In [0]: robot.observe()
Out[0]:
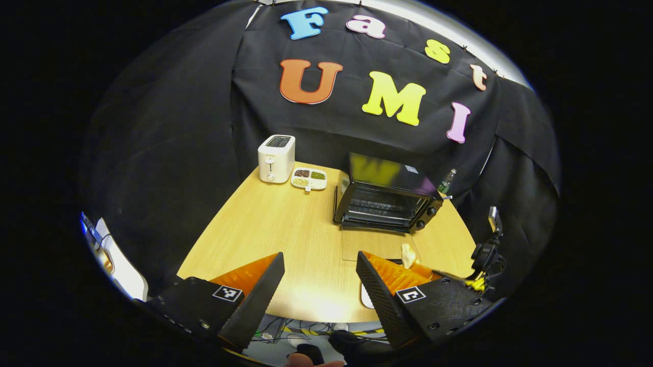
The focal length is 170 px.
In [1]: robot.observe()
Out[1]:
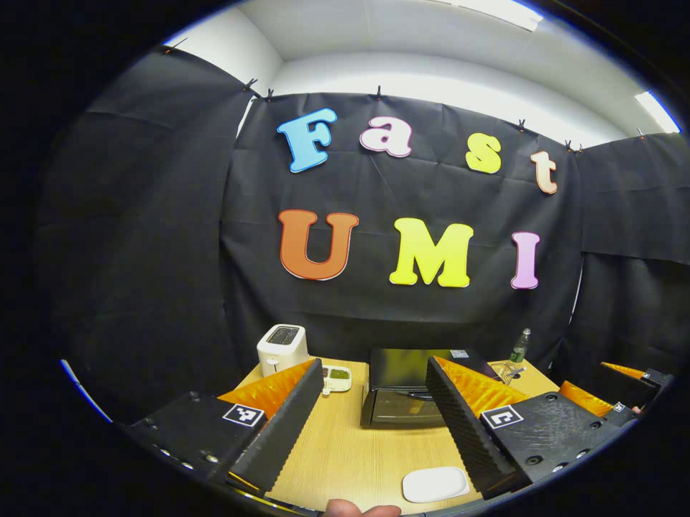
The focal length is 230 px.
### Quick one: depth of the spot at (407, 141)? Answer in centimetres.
82.9 centimetres

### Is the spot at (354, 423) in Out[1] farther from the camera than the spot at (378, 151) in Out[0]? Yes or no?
no

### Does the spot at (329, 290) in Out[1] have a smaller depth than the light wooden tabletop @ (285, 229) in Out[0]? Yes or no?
no

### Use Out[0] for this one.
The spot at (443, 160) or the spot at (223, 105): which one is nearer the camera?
the spot at (223, 105)

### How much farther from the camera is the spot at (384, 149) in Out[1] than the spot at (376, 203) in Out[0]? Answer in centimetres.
27.9 centimetres

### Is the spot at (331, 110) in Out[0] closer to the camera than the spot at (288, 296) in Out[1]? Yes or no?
yes

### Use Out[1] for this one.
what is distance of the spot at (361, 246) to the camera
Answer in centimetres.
88.6 centimetres

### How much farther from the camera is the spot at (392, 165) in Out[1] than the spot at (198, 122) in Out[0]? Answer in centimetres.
34.5 centimetres

